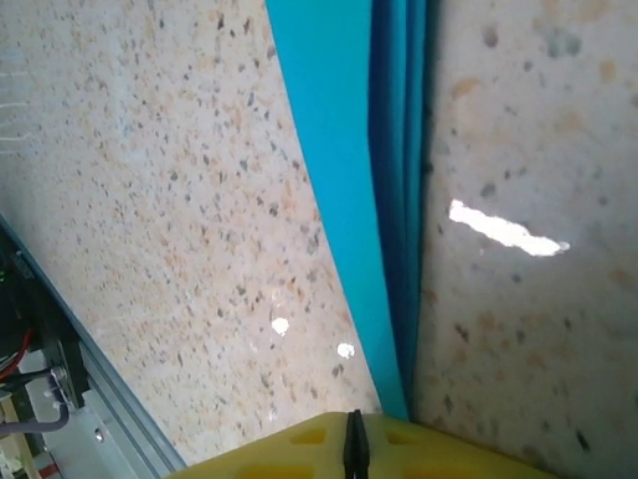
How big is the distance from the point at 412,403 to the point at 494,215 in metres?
0.040

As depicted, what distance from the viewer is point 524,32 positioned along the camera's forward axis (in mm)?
53

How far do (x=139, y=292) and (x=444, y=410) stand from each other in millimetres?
141

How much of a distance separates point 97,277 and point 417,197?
0.202m

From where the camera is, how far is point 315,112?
77mm

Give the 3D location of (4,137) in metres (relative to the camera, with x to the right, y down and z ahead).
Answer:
(-0.190, -0.062, 0.305)

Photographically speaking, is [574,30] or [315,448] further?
[315,448]

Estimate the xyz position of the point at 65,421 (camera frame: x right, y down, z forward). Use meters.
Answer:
(-0.207, 0.149, 0.401)

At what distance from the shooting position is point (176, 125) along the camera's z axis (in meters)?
0.125

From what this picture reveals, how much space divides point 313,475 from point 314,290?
1.55 inches

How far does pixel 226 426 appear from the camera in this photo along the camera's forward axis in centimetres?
15.9

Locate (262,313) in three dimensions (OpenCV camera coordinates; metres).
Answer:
(-0.014, 0.018, 0.118)

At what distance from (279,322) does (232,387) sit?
4.5 centimetres

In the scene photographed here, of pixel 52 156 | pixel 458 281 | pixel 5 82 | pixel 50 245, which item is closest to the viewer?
pixel 458 281

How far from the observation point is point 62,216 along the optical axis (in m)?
0.248

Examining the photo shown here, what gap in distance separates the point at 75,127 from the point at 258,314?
0.399ft

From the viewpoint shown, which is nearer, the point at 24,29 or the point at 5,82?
the point at 24,29

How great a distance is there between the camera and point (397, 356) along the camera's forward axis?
0.079 metres

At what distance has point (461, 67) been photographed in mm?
61

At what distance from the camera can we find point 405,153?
0.222 feet

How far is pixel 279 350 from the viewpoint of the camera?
0.383 ft

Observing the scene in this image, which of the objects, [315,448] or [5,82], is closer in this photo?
[315,448]

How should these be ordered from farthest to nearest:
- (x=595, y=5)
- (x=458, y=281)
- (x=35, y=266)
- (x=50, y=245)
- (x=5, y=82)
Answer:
(x=35, y=266) → (x=50, y=245) → (x=5, y=82) → (x=458, y=281) → (x=595, y=5)
